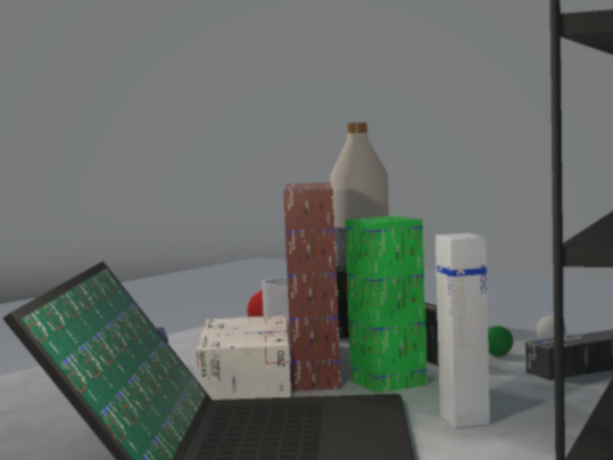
d(the box seen at (312, 286), the ball seen at (499, 341)) = 28.4 centimetres.
deeper of the ball seen at (499, 341) and point (89, 367) = The ball seen at (499, 341).
farther object (the box seen at (312, 286) | the laptop seen at (204, 433)) = The box.
point (141, 351) vs point (274, 339) farther = Point (274, 339).
distance point (274, 339) to the laptop seen at (204, 433) = 20.9 centimetres.
farther object (point (116, 387) | point (337, 233)) = Point (337, 233).
